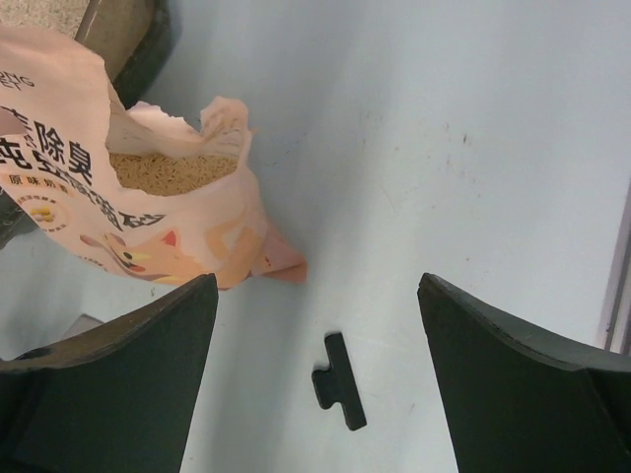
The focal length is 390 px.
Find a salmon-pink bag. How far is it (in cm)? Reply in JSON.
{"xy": [64, 118], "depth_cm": 22.1}
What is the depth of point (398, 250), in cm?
41.2
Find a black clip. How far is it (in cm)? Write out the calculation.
Position in the image: (333, 383)
Endpoints: (315, 390), (353, 379)
Size in the image = √((353 − 315)² + (390 − 379)²) = 40 px
True size ≈ 4.2 cm
Depth = focal length × true size ÷ size in the image = 390 × 4.2 ÷ 40 = 41.0 cm
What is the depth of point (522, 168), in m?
0.403
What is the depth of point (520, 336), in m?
0.085
